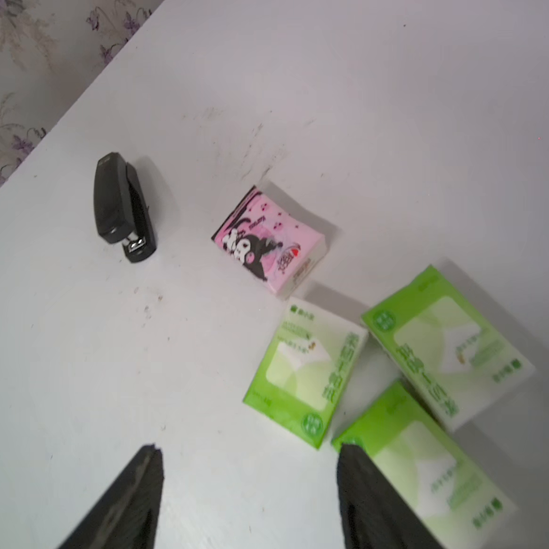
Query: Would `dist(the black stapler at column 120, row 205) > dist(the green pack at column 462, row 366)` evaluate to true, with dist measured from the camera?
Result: yes
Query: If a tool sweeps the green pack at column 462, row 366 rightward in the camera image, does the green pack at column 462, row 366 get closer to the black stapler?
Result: no
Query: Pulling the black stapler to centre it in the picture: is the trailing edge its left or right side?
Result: left
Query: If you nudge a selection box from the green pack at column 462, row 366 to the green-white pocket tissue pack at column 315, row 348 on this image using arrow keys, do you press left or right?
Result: left
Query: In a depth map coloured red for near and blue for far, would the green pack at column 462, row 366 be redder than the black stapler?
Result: yes
